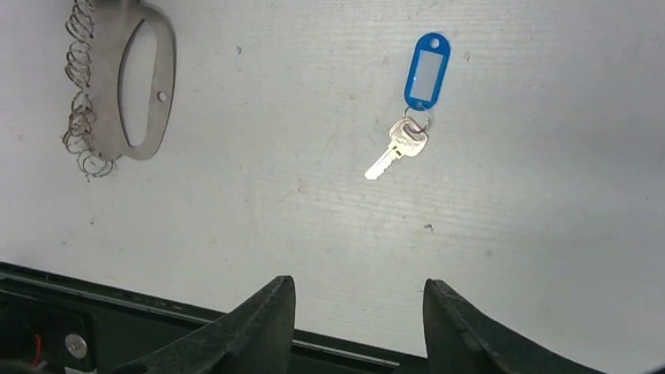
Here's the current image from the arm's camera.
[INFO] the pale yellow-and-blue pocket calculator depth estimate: Pale yellow-and-blue pocket calculator not found.
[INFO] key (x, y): (x=398, y=151)
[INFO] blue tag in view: Yes.
